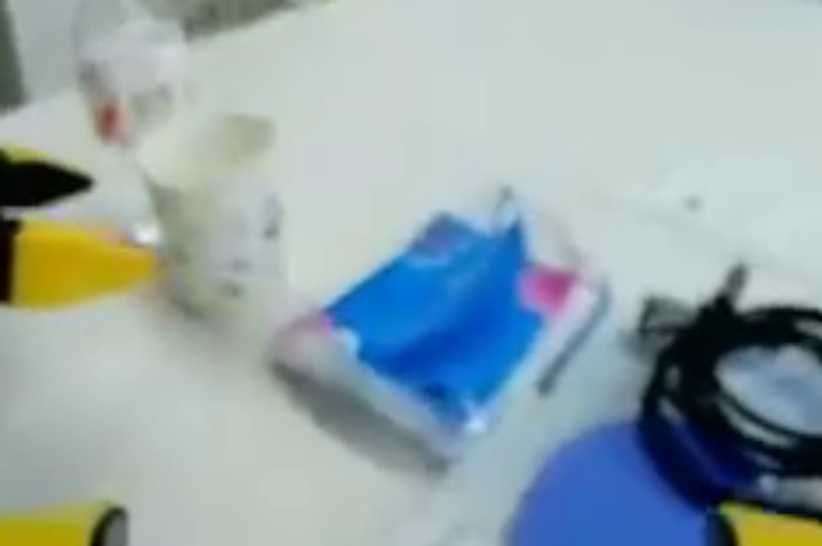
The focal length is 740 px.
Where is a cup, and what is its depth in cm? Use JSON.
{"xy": [236, 211], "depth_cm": 30.8}
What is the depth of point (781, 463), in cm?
22.1
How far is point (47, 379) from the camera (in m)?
0.305
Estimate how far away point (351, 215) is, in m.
0.421
